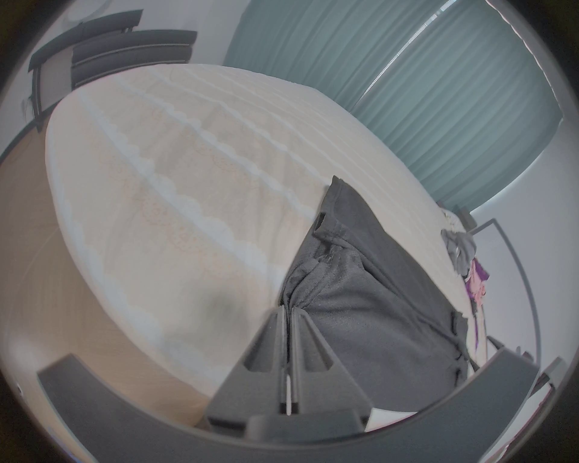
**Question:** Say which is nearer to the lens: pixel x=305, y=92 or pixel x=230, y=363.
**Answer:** Closer: pixel x=230, y=363

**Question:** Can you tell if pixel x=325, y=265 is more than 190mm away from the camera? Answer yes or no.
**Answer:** No

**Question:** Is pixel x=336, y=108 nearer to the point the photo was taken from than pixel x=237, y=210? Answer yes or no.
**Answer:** No

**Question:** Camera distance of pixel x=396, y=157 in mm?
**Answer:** Its depth is about 901mm.

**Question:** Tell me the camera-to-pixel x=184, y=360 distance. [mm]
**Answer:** Estimated at 62mm.

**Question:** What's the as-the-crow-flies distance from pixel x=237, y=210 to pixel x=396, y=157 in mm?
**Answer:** 1228mm

